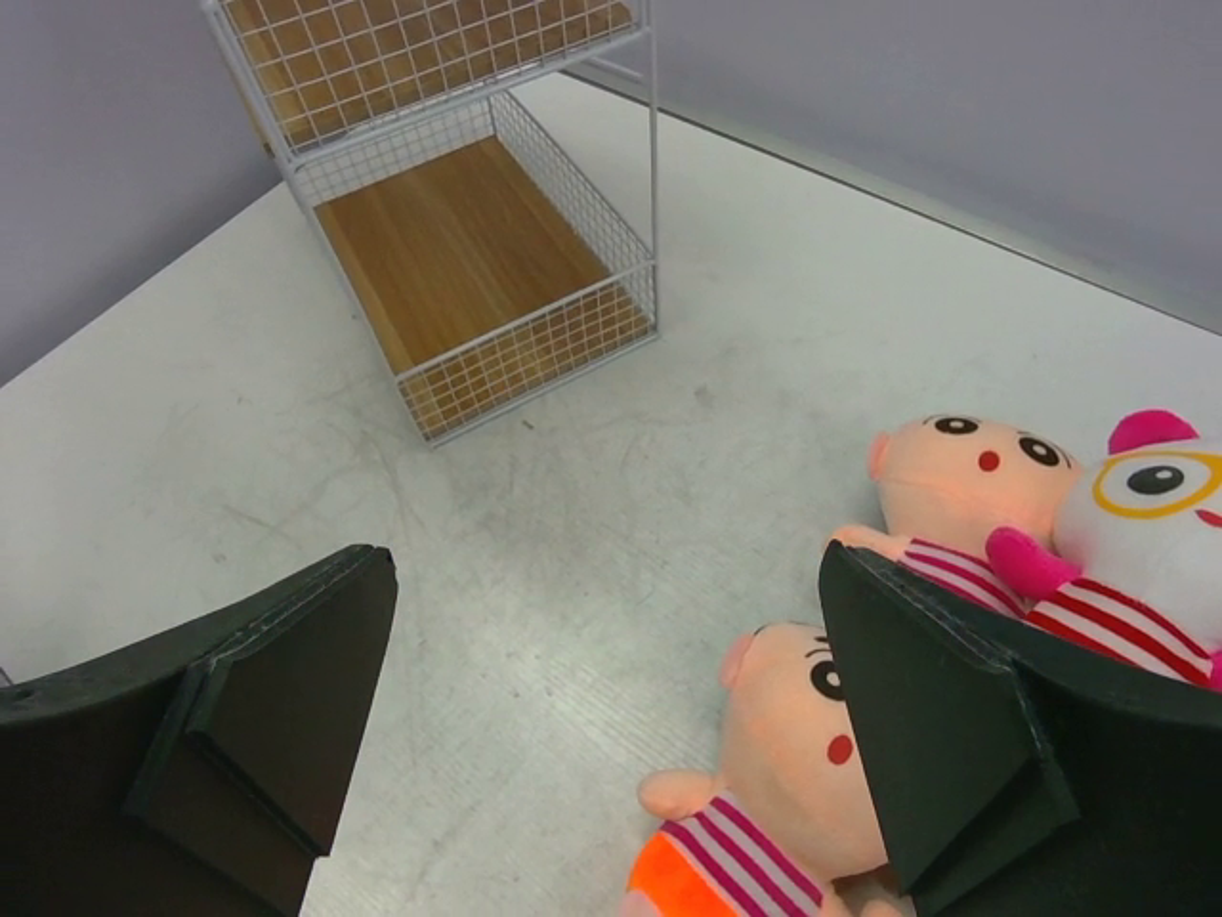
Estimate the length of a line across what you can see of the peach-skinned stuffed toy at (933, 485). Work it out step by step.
Real size: about 10.1 cm
Opposite edges: (869, 458), (1049, 536)
Size in the image = sqrt((1049 - 869)^2 + (536 - 458)^2) = 196 px
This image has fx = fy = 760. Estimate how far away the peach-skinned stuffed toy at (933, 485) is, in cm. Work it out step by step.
Distance from the camera = focal length * real size / size in the image = 760 * 10.1 / 196 = 39.2 cm
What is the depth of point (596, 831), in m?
0.404
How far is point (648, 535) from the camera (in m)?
0.495
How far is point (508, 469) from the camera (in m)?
0.531
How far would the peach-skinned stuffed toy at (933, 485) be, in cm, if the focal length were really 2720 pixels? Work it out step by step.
Distance from the camera = focal length * real size / size in the image = 2720 * 10.1 / 196 = 140.2 cm
